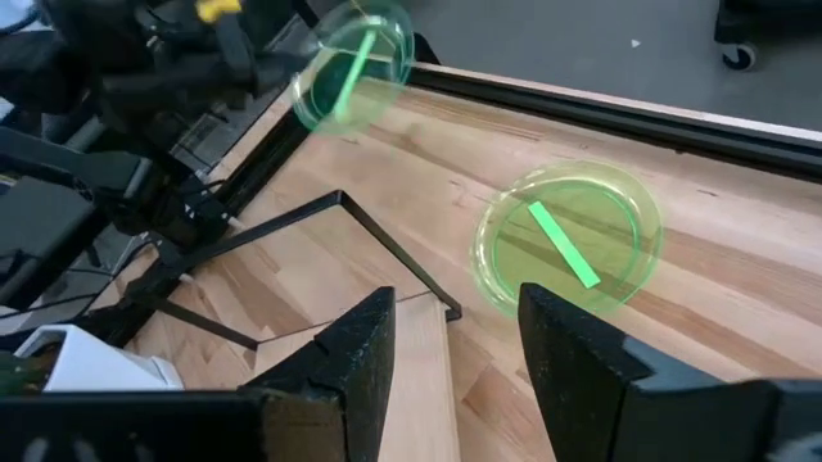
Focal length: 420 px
The fingertips would draw even with the translucent green plate located at x=595, y=199 after a forward move of 0.257 m.
The translucent green plate located at x=595, y=199 is positioned to the gripper's right.
